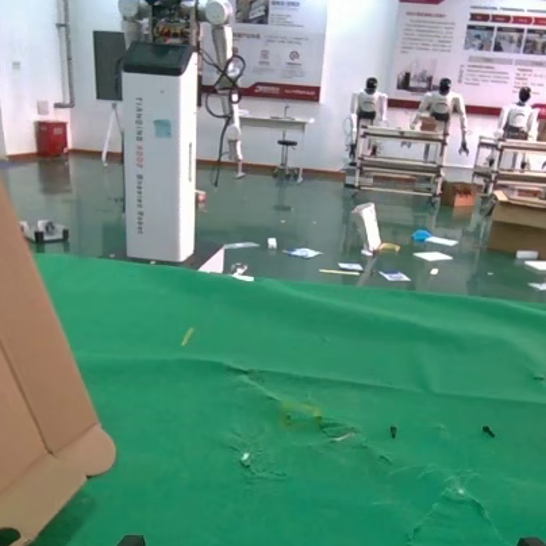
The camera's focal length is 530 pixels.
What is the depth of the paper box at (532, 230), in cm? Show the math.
True size ~ 36.5 cm
Edges: (529, 249), (539, 200)
Size in the image = sqrt((539 - 529)**2 + (249 - 200)**2) = 50 px
Distance from the camera = focal length * true size / size in the image = 530 * 36.5 / 50 = 386.9 cm
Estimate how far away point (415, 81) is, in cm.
558.7
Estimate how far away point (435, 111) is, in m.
5.62
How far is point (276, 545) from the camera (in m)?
0.33
